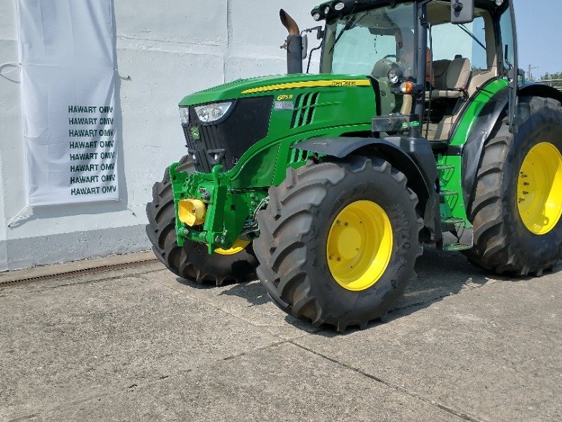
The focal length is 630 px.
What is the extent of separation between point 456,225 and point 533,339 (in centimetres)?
136

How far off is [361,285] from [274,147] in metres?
1.18

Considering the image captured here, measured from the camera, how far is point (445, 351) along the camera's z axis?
390cm

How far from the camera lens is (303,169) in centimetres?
424

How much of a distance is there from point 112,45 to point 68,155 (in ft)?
4.11

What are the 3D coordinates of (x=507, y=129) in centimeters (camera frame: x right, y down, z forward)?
(190, -69, 527)

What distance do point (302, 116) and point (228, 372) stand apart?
1.98 m

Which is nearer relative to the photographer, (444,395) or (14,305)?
(444,395)

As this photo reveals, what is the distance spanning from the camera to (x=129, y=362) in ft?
12.8

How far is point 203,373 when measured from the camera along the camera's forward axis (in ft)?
12.2

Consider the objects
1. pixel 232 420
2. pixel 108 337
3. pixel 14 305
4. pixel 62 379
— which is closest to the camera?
pixel 232 420

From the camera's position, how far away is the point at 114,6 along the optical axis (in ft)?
21.6

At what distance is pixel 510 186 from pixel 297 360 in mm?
2475

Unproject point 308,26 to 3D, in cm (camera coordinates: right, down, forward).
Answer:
(37, -249, 842)

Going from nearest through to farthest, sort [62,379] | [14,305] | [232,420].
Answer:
1. [232,420]
2. [62,379]
3. [14,305]

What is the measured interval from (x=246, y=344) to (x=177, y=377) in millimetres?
608

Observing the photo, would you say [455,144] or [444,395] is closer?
[444,395]

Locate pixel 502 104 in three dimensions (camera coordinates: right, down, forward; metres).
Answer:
(1.88, -0.90, 5.33)

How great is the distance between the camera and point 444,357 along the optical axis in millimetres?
3807

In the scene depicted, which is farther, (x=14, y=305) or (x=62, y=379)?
(x=14, y=305)

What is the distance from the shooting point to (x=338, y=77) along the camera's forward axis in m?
4.82

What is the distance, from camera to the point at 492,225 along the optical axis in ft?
16.7

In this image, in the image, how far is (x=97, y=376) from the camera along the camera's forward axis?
372 centimetres
